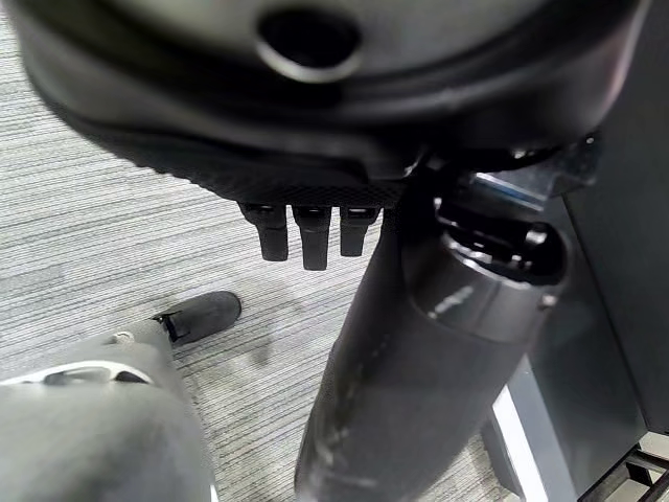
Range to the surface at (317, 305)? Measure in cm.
Close to 65.2 cm.
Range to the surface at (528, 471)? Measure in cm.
Close to 56.4 cm.
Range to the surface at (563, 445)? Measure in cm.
Close to 59.6 cm.
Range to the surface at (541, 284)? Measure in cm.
Close to 5.7 cm.
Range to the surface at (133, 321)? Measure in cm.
Close to 54.7 cm.
